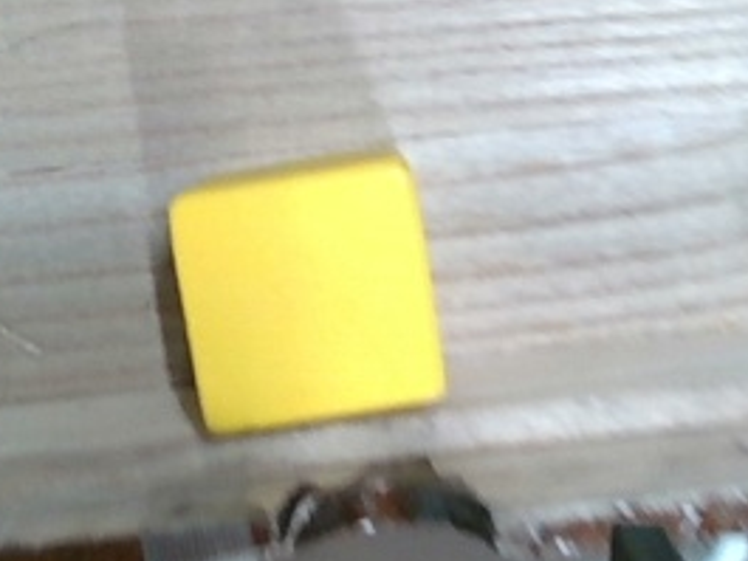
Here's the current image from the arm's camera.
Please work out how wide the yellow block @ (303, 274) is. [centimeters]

5.0 centimeters.

